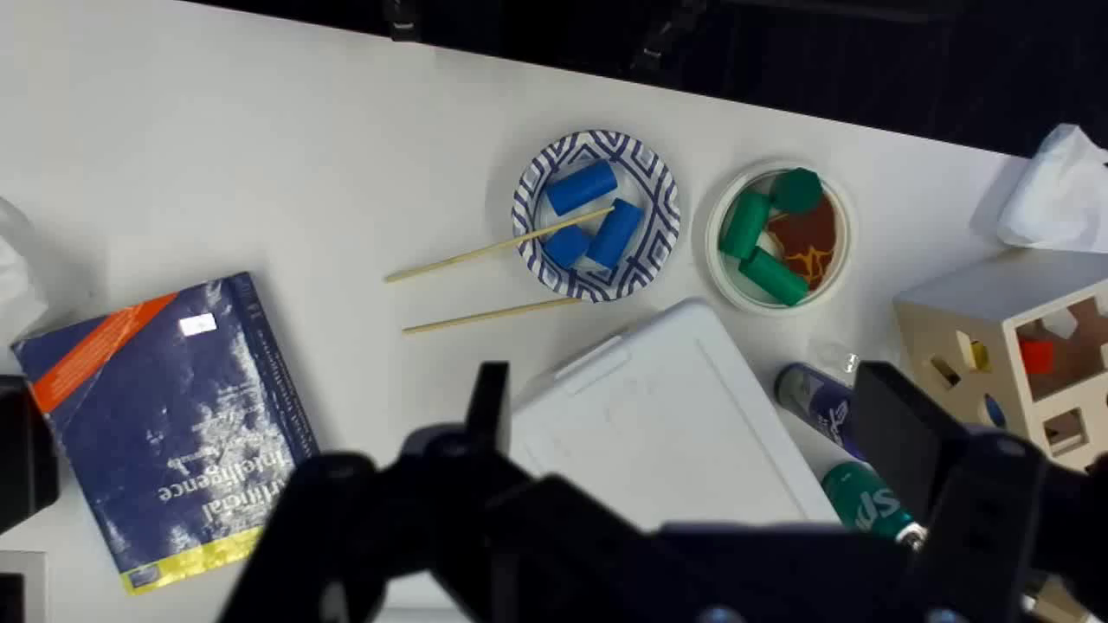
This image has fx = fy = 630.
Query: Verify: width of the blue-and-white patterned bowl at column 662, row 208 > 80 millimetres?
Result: yes
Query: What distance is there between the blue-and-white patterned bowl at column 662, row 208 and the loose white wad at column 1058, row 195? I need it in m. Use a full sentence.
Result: The distance of the blue-and-white patterned bowl at column 662, row 208 from the loose white wad at column 1058, row 195 is about 0.399 metres.
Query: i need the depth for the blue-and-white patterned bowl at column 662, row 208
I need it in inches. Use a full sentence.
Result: The blue-and-white patterned bowl at column 662, row 208 lies at roughly 22.8 inches from the camera.
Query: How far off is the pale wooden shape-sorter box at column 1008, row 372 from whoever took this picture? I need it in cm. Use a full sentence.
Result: From where the picture was taken, the pale wooden shape-sorter box at column 1008, row 372 is about 50.2 centimetres away.
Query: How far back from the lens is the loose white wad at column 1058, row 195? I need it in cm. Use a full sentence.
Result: The camera sees the loose white wad at column 1058, row 195 at a depth of 62.5 centimetres.
